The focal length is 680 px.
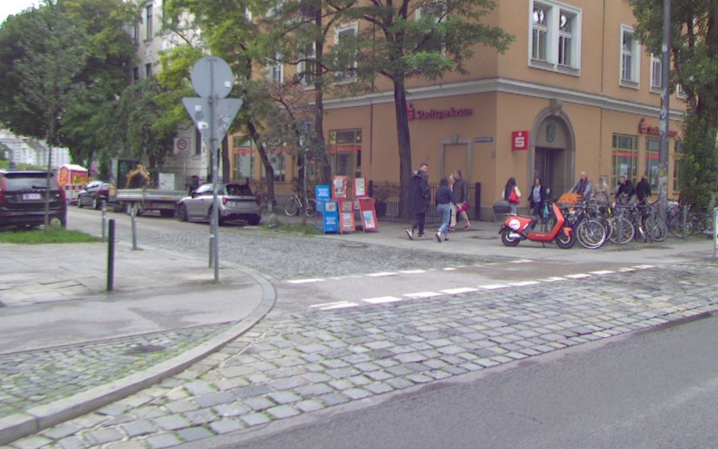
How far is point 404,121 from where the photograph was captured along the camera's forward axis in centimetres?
2309

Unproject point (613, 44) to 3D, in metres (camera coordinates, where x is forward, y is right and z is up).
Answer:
(28.22, 10.80, 7.33)

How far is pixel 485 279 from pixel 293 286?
9.50ft

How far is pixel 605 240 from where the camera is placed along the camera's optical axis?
15.6 metres

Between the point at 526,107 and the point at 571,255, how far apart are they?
12.0m

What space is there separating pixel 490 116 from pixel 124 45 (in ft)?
98.7

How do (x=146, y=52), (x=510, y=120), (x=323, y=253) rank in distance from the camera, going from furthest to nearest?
1. (x=146, y=52)
2. (x=510, y=120)
3. (x=323, y=253)

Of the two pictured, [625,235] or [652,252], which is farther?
[625,235]

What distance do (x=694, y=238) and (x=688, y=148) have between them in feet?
12.6

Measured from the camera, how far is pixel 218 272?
1033cm

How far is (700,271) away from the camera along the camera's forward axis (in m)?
11.6

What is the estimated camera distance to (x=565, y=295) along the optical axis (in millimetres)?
8777

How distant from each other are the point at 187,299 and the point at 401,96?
53.1 feet

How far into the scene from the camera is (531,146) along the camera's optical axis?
23.9 m

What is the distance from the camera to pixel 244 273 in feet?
33.8

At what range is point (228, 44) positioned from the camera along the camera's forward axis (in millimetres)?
26702

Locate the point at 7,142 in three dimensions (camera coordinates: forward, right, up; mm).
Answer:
(75774, -39362, 8950)

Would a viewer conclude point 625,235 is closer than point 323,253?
No

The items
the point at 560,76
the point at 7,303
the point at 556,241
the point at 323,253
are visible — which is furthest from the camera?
the point at 560,76

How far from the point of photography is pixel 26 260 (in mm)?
11390

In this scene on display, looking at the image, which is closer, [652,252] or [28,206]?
[652,252]

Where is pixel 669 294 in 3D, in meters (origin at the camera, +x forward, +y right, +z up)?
(9.34, 4.28, -0.92)

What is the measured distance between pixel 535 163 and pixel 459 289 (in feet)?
55.2
